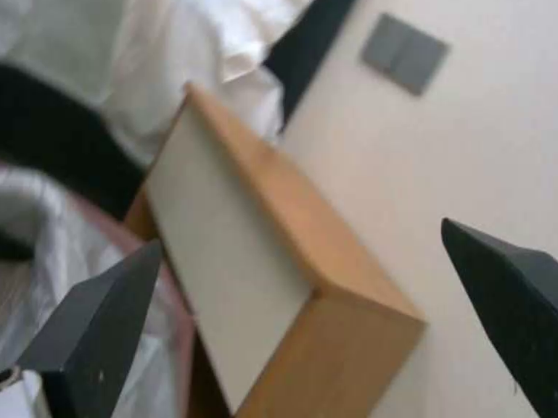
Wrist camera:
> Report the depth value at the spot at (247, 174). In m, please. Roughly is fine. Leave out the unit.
0.44
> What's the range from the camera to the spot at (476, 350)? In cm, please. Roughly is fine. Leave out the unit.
54
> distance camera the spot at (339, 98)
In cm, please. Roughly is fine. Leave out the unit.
81
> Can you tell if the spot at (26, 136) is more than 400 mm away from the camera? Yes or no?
Yes.
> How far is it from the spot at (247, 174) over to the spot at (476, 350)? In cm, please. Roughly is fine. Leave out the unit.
41
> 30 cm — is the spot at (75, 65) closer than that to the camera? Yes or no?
No.
